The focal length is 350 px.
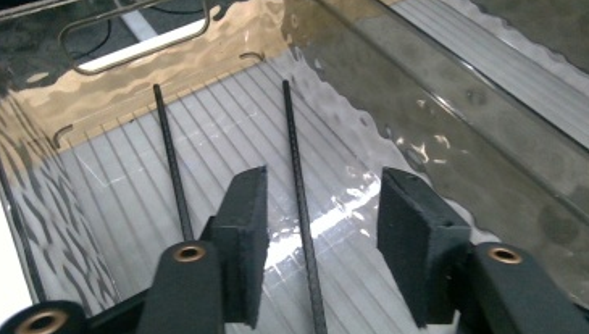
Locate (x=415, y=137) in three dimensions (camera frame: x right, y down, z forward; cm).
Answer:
(5.7, -1.4, 16.6)

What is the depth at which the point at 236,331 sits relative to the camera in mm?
161

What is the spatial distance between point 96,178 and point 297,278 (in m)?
0.129

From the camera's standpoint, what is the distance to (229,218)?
7.7 centimetres

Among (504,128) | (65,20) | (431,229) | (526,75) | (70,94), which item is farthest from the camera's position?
(526,75)

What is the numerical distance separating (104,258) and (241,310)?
0.133m

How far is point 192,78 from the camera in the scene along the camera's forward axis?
0.807 feet

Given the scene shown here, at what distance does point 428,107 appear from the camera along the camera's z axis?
0.496ft

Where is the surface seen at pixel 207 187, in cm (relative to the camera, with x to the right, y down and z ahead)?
(-5.0, 1.2, 20.1)

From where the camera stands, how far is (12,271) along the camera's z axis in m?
0.170

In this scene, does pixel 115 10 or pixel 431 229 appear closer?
pixel 431 229

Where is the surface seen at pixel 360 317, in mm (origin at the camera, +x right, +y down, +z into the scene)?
(32, 72, 167)

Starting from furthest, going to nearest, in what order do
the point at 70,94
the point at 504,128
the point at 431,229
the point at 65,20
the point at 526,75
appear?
the point at 526,75 → the point at 70,94 → the point at 65,20 → the point at 504,128 → the point at 431,229

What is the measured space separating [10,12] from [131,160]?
9.0cm

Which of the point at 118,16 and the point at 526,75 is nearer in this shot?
the point at 118,16

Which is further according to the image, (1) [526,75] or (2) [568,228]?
(1) [526,75]

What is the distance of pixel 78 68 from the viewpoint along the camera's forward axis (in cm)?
20.1

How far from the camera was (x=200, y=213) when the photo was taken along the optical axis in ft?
0.630

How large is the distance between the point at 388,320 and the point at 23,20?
22.7 centimetres

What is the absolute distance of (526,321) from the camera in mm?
53

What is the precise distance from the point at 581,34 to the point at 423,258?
273 millimetres

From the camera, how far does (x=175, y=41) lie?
0.744 feet

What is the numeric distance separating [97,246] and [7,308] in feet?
0.149
